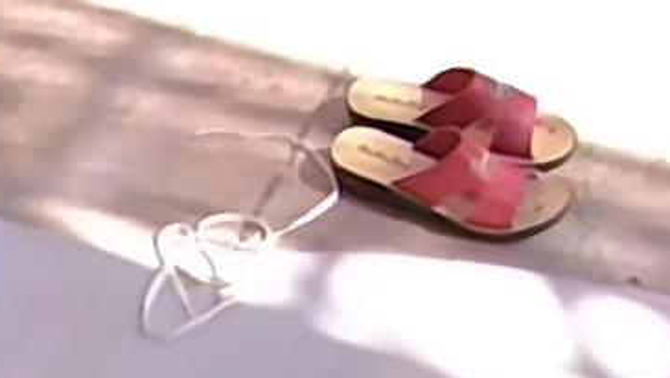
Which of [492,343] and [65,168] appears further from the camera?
[65,168]

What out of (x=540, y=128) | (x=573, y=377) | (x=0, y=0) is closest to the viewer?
(x=573, y=377)

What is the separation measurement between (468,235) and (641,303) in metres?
0.170

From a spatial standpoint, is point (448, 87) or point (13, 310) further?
point (448, 87)

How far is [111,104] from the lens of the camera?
1297mm

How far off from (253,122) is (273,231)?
0.561 ft

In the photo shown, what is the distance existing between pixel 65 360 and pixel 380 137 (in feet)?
1.245

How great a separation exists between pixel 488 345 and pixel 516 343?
0.081ft

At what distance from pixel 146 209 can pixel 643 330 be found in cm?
48.8

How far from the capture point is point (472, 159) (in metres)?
1.133

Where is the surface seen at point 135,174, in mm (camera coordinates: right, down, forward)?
(-209, -15, 1231)

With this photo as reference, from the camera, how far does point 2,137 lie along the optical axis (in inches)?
49.38

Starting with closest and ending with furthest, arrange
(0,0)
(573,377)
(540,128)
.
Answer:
(573,377), (540,128), (0,0)

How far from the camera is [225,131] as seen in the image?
1277mm

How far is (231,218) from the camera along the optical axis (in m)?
1.165

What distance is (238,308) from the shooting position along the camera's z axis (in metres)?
1.077

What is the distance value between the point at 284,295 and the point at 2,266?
0.895 ft

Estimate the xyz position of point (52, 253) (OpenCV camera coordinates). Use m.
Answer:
(-0.272, 0.062, 1.130)

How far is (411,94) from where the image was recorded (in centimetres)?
125.2

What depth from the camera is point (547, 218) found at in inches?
44.80

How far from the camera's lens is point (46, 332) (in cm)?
108.3

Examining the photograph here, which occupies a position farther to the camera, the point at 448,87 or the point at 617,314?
the point at 448,87

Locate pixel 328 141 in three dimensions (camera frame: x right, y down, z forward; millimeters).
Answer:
(-7, -50, 1238)
